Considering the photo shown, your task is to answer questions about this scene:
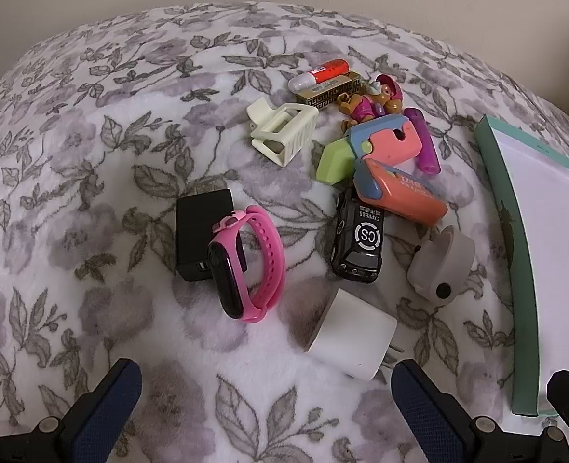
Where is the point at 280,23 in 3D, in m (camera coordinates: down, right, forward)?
(-0.307, 0.001, 0.358)

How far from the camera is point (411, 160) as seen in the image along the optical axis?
24.7 cm

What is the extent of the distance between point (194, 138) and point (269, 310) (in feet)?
0.53

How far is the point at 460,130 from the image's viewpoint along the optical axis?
0.28 m

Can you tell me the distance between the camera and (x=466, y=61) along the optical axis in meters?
0.36

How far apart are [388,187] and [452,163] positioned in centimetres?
12.4

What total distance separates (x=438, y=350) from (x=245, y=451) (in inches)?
5.74

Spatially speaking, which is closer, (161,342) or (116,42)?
(161,342)

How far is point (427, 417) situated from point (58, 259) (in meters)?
0.26

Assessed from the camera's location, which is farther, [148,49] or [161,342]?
[148,49]

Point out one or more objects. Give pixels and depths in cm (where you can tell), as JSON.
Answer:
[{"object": "floral blanket", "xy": [265, 451], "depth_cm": 14.2}, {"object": "cream hair clip", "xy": [282, 131], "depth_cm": 21.2}, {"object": "grey band", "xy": [441, 263]}, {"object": "purple lighter", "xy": [425, 145], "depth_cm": 24.5}, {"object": "black toy car", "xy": [359, 239], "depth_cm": 17.9}, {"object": "red-and-white tube", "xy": [321, 75], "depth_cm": 27.0}]

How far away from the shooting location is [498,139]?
0.884ft

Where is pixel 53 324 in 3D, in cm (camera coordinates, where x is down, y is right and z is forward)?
(6.4, -17.5, 16.7)

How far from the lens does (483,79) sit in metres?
0.34

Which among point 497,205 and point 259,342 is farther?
point 497,205

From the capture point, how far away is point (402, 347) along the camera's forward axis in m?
0.18

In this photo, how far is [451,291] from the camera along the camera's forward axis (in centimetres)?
15.6

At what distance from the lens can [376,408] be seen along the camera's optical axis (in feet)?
0.52
